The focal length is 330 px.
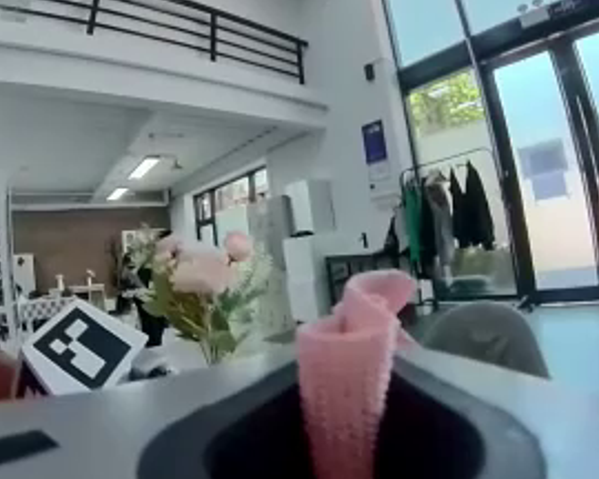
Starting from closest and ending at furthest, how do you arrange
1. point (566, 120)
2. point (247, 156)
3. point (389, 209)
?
point (566, 120), point (389, 209), point (247, 156)

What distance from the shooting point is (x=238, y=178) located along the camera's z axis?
19.422 ft

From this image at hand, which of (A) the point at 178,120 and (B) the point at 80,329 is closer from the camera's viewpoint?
(B) the point at 80,329

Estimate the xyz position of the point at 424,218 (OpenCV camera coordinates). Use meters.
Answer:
(1.155, -0.173, 2.927)

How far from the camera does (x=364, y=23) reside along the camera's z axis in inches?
128.13

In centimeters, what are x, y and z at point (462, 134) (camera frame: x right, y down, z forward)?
(159.4, -100.8, 287.3)

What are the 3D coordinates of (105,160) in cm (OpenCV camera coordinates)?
(-292.9, -106.3, 465.5)

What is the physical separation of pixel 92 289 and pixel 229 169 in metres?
3.252

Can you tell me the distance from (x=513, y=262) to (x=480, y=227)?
626 millimetres

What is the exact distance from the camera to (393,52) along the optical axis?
10.663 ft

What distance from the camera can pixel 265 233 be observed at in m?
4.339

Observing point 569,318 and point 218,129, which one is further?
point 218,129

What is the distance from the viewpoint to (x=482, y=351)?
0.727 m

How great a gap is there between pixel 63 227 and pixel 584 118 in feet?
25.315

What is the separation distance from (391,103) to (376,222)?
1.329 meters

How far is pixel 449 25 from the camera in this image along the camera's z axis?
107.46 inches

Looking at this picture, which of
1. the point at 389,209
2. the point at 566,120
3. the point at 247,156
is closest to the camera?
the point at 566,120

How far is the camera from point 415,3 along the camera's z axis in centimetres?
296.4

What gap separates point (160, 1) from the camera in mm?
2844

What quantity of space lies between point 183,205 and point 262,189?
228.6 cm

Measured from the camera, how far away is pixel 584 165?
210.1 centimetres

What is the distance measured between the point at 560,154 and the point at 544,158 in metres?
0.144

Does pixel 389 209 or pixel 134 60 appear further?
pixel 389 209
